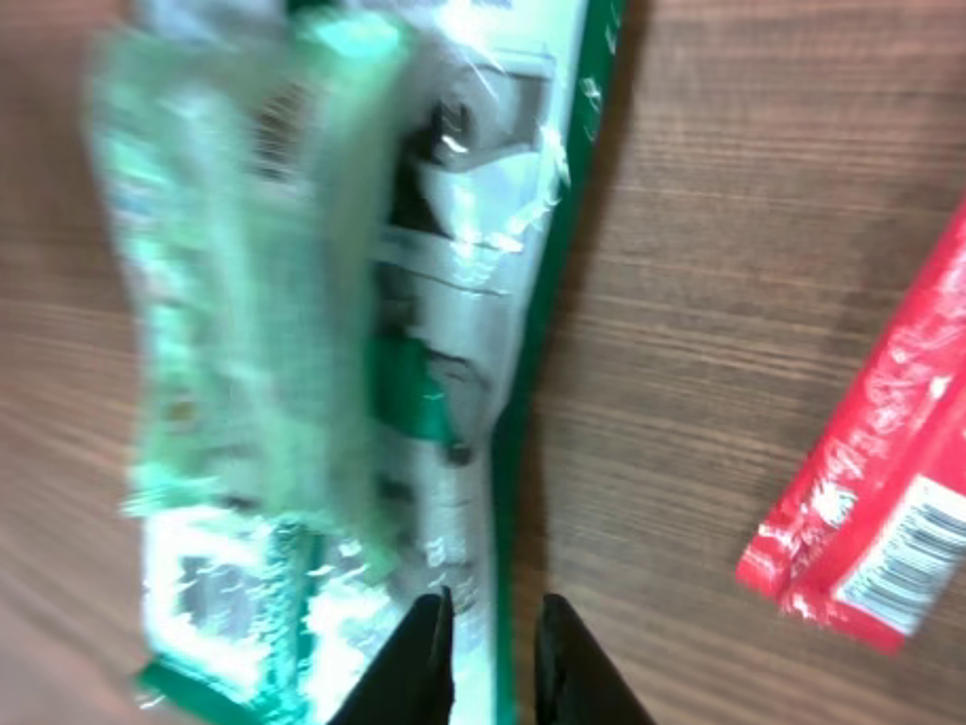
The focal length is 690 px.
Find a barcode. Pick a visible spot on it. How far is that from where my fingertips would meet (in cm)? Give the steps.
Where the fingertips would meet: at (490, 626), depth ≈ 9.5 cm
Barcode: at (937, 525), depth ≈ 12.2 cm
Ahead = object depth − fingertip depth = 12.2 − 9.5 = 2.7 cm
Right of the fingertips ≈ 8.0 cm
Down from the fingertips ≈ -0.8 cm
Total distance = √(ahead² + right² + down²) = √(2.7² + 8.0² + (-0.8)²) = 8.5 cm
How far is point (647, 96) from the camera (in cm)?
13.5
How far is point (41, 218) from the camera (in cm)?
23.9
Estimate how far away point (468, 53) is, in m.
0.13
